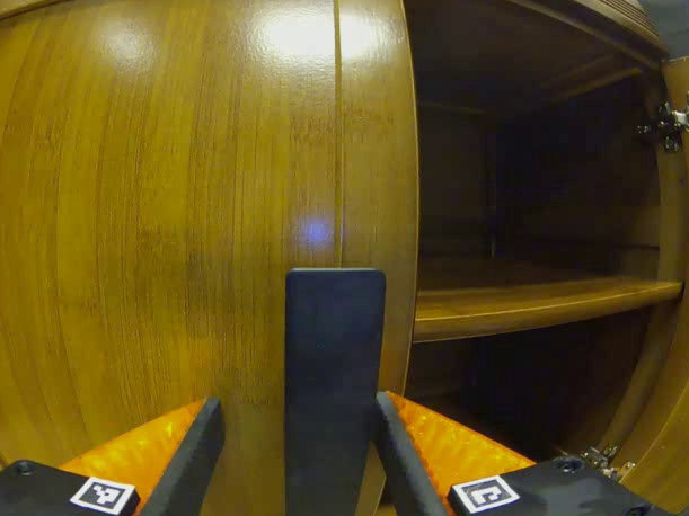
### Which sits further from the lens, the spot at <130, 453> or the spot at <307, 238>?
The spot at <307, 238>, I'd say.

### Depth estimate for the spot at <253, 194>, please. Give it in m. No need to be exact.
Somewhere near 0.13 meters.

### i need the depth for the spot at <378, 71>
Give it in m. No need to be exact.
Roughly 0.13 meters.

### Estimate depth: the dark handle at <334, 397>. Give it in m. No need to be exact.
Approximately 0.13 meters.

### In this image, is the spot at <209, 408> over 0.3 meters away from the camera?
No.

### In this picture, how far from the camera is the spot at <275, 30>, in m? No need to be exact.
Its depth is about 0.12 meters.

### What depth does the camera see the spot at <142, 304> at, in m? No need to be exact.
Somewhere near 0.13 meters.

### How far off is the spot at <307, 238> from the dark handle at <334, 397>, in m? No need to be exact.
Best guess: 0.07 meters.

